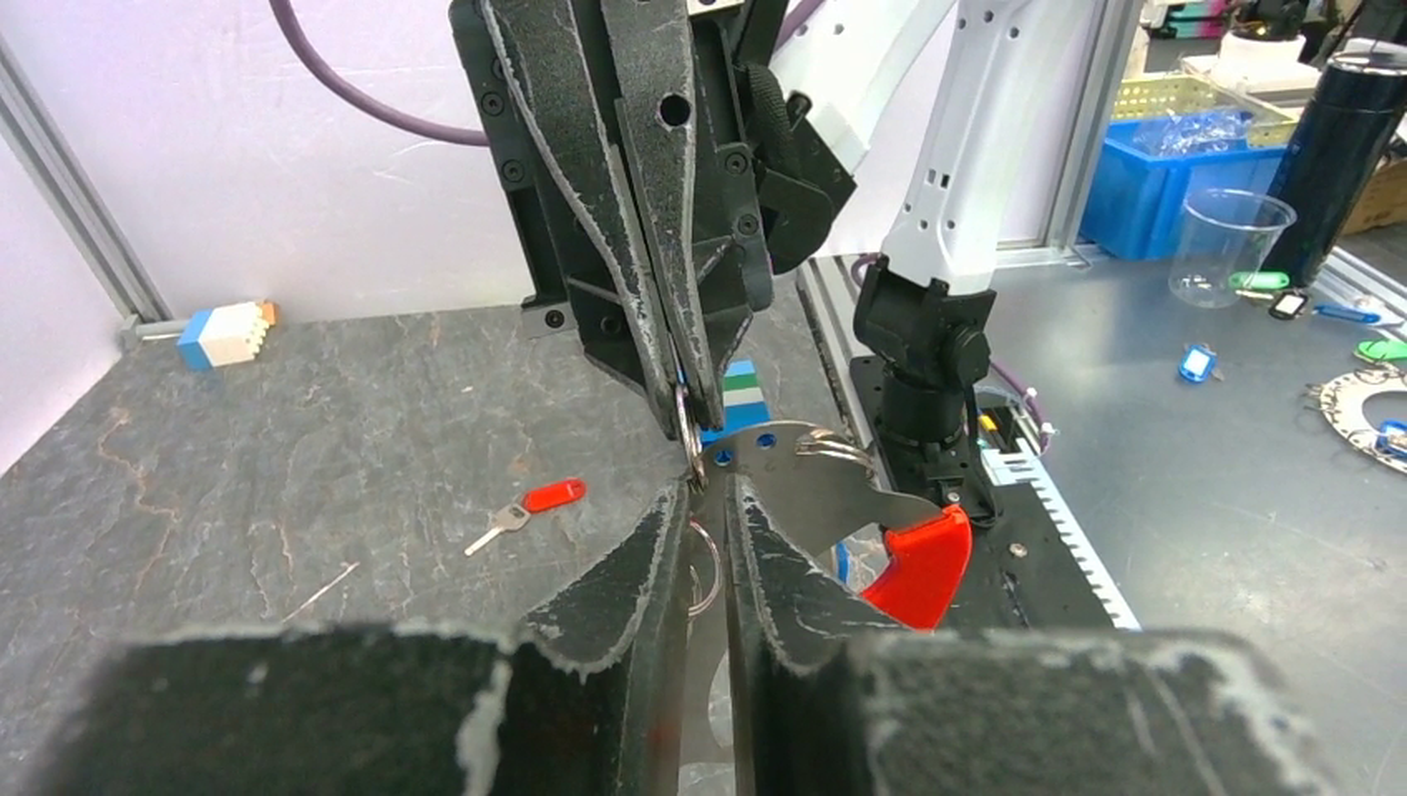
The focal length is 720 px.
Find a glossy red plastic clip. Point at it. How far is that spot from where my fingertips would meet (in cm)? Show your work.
Where the fingertips would meet: at (705, 490), depth ≈ 14.9 cm
Glossy red plastic clip: at (559, 493), depth ≈ 54.2 cm
Ahead = object depth - fingertip depth = 54.2 - 14.9 = 39.3 cm
Right of the fingertips ≈ -11.5 cm
Down from the fingertips ≈ 5.2 cm
Total distance = sqrt(ahead^2 + right^2 + down^2) = sqrt(39.3^2 + (-11.5)^2 + 5.2^2) = 41.3 cm
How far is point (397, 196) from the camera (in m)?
0.737
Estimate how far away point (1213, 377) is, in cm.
61.6
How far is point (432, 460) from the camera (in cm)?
58.2
